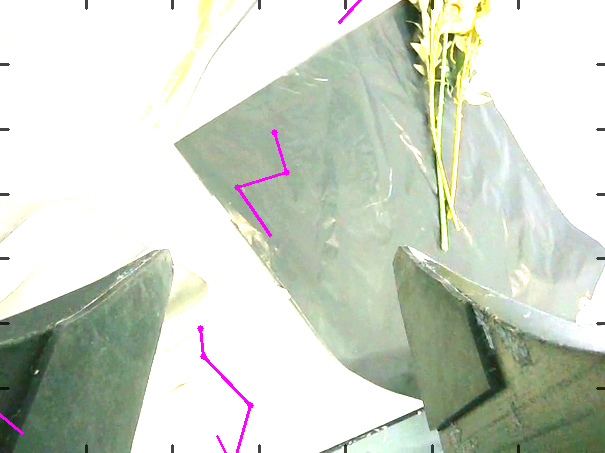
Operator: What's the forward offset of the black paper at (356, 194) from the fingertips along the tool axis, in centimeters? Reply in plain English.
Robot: The black paper at (356, 194) lies ahead of the gripper tips, along the gripper axis, by 21.4 centimetres.
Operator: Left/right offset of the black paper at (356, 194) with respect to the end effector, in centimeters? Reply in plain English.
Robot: To line the gripper up with the black paper at (356, 194), it needs to move 8.2 centimetres to the right.
